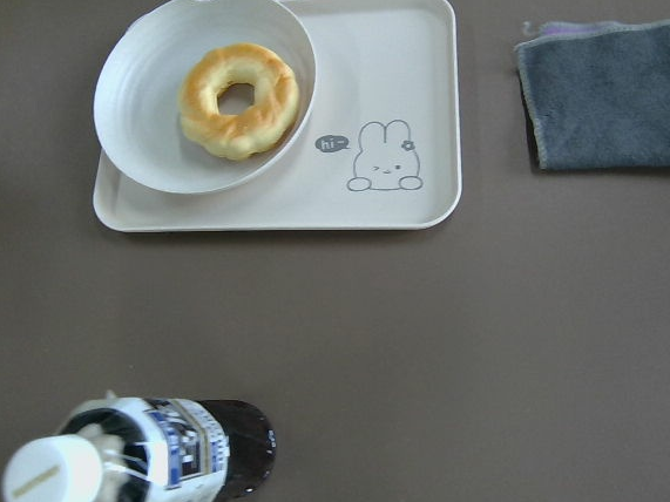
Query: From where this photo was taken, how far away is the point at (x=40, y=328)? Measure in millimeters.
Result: 448
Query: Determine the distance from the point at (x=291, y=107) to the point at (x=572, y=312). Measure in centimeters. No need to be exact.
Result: 26
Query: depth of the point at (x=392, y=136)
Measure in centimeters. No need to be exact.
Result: 44
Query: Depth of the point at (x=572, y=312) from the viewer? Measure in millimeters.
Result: 385
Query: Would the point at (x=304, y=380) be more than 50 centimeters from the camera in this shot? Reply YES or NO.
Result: NO
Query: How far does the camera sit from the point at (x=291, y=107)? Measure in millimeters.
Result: 440
